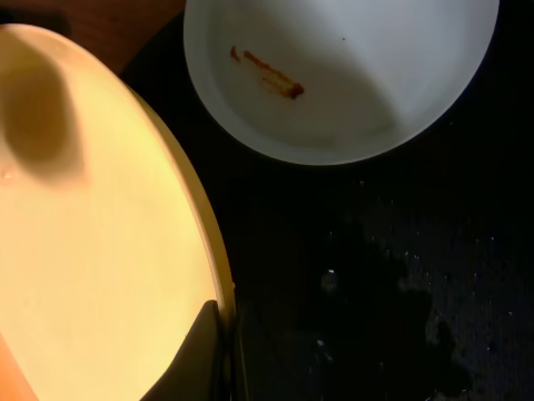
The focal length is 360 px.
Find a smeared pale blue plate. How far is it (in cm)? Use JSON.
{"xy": [338, 77], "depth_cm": 23.4}
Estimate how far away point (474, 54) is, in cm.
19.6
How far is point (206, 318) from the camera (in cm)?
8.1
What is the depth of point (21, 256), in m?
0.158
